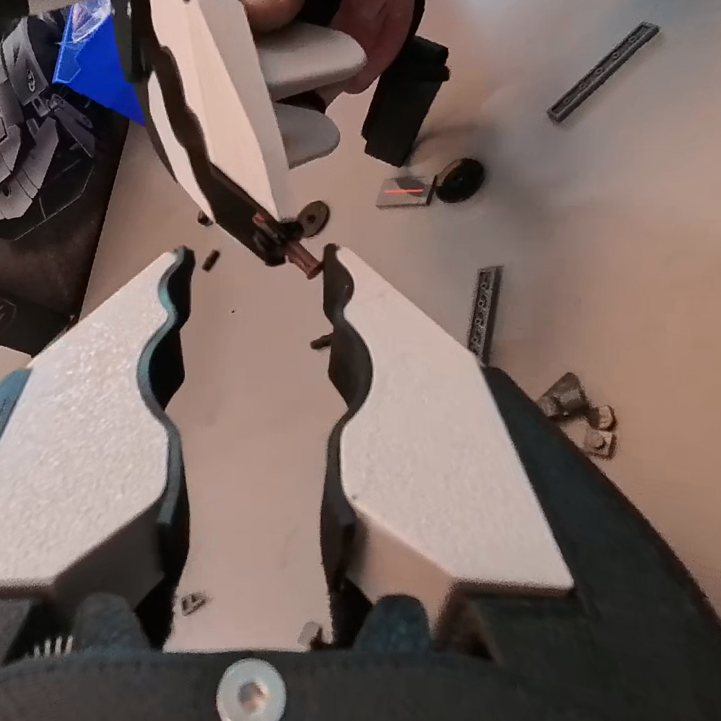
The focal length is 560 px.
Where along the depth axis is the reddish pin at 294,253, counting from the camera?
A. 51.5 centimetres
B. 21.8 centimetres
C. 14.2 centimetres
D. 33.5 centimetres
C
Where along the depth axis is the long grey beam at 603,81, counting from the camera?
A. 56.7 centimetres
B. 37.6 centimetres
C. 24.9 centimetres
C
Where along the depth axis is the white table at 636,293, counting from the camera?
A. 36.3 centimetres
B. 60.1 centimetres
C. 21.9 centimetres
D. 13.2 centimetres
C
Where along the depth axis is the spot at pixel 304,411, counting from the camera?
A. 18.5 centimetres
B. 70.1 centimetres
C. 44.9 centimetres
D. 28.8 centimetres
D
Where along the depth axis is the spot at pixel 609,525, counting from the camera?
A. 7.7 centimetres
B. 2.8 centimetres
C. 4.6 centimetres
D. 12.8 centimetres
A
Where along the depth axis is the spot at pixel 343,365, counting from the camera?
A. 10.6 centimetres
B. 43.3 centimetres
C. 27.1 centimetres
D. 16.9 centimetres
A
